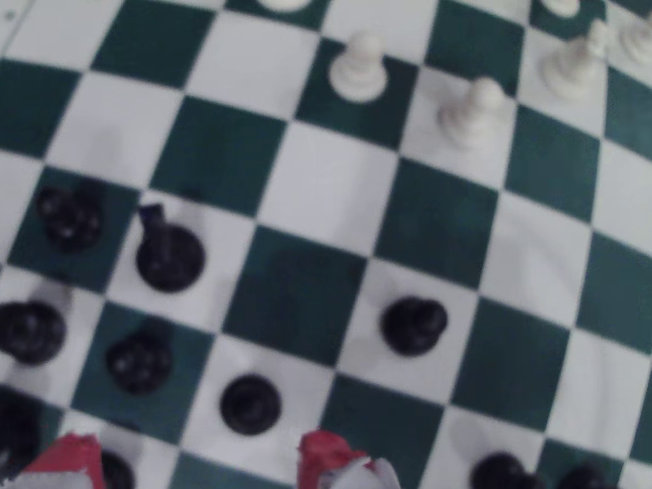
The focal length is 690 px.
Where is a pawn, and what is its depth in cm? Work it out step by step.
Position in the image: (250, 404)
Opposite edges: (228, 427), (272, 383)
Span in pixels = sqrt((272 - 228)^2 + (427 - 383)^2) = 62 px
Actual span: about 1.7 cm
Distance from the camera = focal length * actual span / span in pixels = 690 * 1.7 / 62 = 18.9 cm
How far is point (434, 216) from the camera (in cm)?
20.8
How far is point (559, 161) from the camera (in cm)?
20.9
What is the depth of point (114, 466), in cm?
19.9
